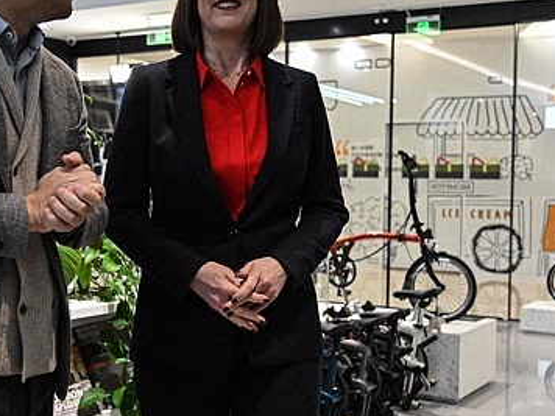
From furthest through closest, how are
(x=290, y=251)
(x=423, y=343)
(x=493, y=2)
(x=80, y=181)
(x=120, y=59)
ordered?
(x=120, y=59) → (x=493, y=2) → (x=423, y=343) → (x=290, y=251) → (x=80, y=181)

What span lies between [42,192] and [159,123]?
459 millimetres

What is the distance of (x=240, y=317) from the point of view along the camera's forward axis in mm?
1651

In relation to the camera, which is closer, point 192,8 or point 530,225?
point 192,8

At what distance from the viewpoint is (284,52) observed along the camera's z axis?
35.9 feet

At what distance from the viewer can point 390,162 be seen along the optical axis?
33.2 ft

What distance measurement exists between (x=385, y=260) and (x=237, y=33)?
8.52 metres

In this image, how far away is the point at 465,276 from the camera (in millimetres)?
8905

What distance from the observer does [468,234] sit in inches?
378

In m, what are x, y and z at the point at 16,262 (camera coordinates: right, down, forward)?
(-0.40, 0.08, 1.41)

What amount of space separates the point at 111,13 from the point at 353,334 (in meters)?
6.39

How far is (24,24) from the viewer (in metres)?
1.45

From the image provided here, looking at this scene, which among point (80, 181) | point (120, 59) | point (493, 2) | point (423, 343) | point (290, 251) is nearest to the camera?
point (80, 181)

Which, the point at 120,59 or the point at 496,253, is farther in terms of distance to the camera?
the point at 120,59

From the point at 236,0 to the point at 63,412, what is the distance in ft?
5.66

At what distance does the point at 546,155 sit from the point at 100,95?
6.25m

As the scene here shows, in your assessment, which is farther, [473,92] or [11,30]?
[473,92]

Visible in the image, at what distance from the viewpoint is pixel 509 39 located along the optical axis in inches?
366

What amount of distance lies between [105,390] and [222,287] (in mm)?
1569

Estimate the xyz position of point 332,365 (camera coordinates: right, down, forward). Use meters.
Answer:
(0.27, 0.78, 4.50)

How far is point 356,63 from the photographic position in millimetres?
10272

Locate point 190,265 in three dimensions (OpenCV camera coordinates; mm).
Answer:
(-156, 105, 1670)

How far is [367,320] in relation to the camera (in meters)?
4.77
